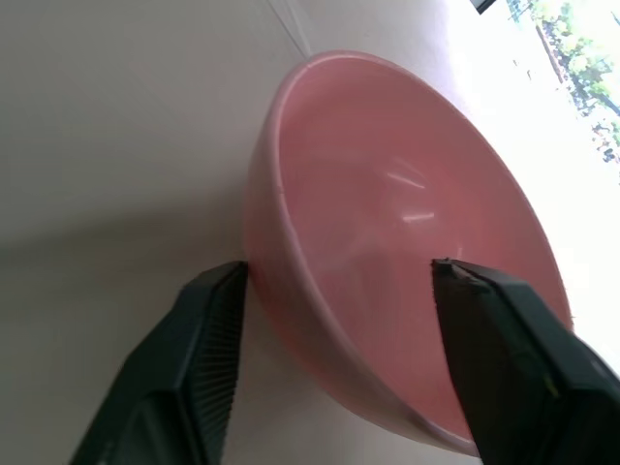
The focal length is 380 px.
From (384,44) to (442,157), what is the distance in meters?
0.186

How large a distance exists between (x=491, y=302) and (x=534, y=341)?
0.040 feet

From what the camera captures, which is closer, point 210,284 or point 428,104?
point 210,284

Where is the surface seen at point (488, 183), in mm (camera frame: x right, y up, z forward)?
(84, 22, 172)

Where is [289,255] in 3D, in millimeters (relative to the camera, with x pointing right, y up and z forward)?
(-3, -5, 82)

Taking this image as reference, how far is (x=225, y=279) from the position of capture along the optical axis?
0.275 feet

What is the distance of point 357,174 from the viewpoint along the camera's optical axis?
16.8 cm

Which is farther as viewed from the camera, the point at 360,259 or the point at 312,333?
the point at 360,259

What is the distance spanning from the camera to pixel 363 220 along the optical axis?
0.558 feet

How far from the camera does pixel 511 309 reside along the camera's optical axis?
0.227 feet

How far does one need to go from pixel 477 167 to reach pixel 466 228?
2.8cm

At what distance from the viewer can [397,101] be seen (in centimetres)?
15.4

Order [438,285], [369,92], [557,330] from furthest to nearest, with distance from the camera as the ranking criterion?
[369,92]
[438,285]
[557,330]

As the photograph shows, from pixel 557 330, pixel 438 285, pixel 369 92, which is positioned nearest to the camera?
pixel 557 330

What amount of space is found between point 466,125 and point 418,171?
28 mm

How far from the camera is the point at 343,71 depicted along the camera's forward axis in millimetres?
128

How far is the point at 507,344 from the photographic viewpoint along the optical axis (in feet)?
0.213

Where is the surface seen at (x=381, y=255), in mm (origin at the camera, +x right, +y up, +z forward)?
(34, -10, 171)

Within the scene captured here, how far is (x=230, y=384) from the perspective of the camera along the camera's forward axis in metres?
0.080

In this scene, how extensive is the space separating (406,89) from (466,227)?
69 mm

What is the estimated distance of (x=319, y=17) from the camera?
0.262 m

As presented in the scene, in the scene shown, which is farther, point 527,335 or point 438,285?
point 438,285
